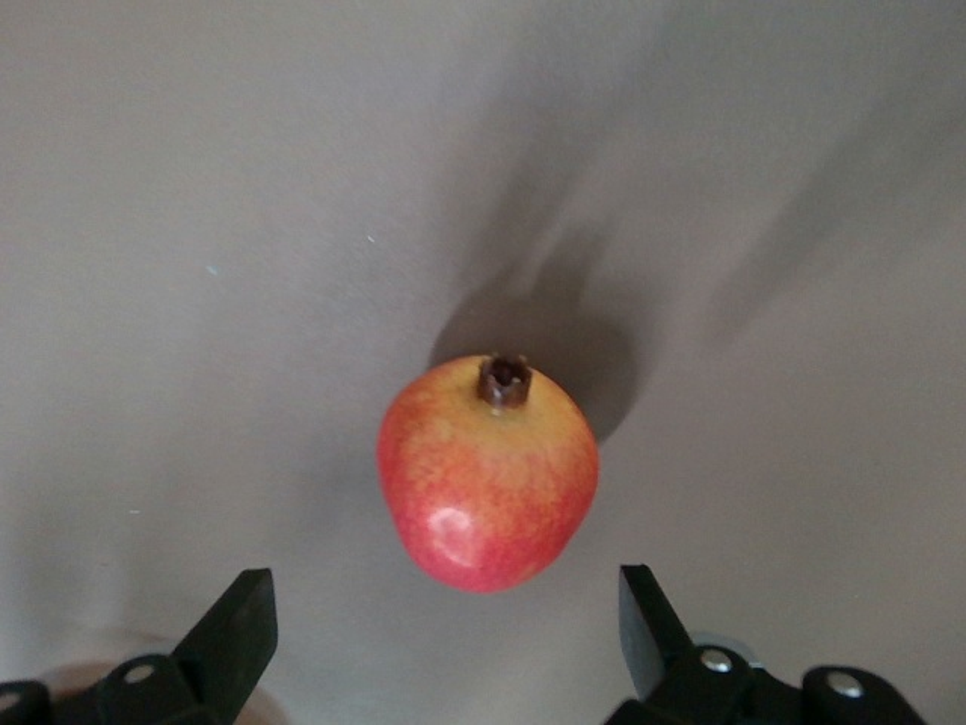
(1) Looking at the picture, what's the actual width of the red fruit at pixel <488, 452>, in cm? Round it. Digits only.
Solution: 7
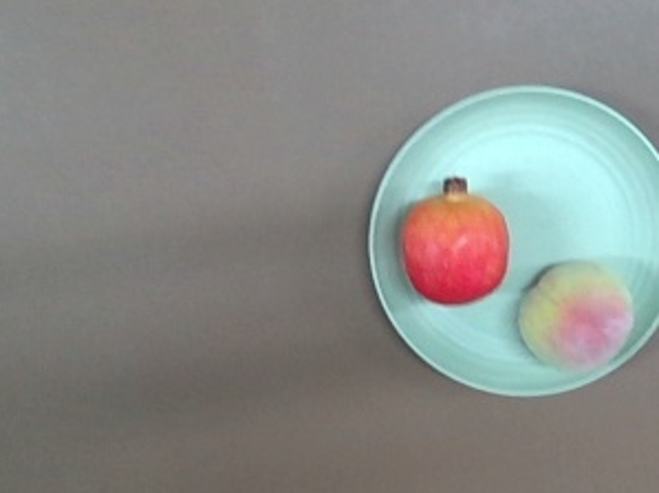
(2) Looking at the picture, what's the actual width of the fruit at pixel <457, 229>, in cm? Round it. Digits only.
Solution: 7
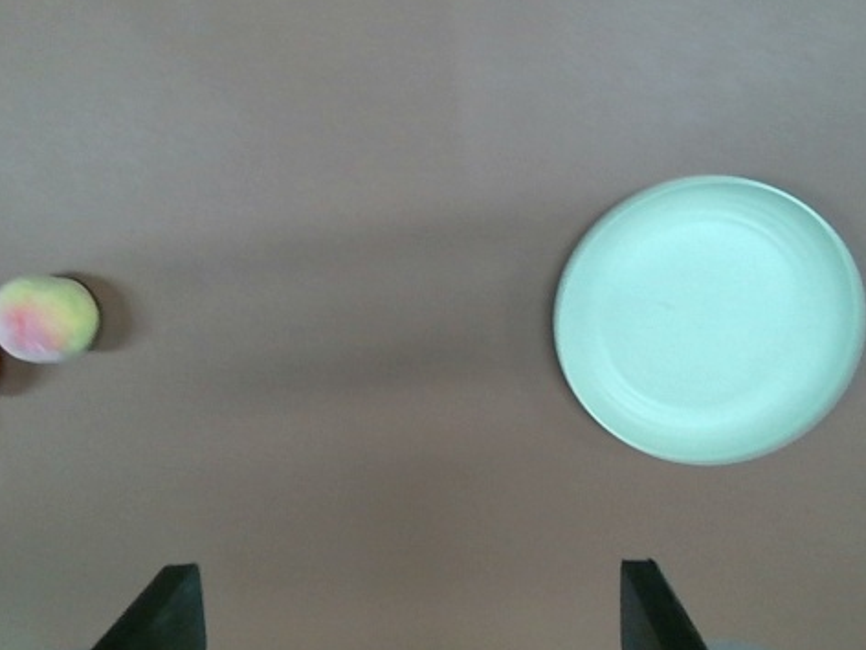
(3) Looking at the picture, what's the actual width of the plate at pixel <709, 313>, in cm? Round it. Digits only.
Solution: 23
